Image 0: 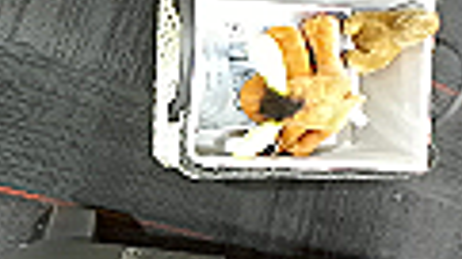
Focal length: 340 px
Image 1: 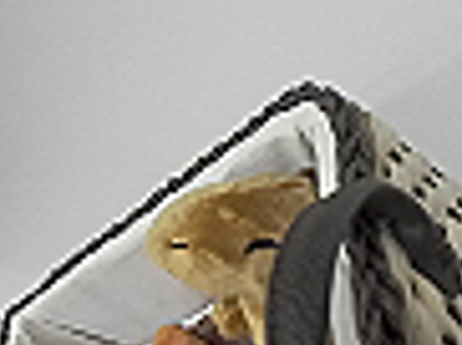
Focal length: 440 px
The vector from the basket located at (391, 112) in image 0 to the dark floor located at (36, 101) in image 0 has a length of five hundred thirty-one millimetres.
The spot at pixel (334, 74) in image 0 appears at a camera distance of four hundred sixty-three millimetres.
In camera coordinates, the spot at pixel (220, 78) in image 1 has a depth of five hundred two millimetres.
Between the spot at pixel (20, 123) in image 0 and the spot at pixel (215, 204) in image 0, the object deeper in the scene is the spot at pixel (215, 204) in image 0.
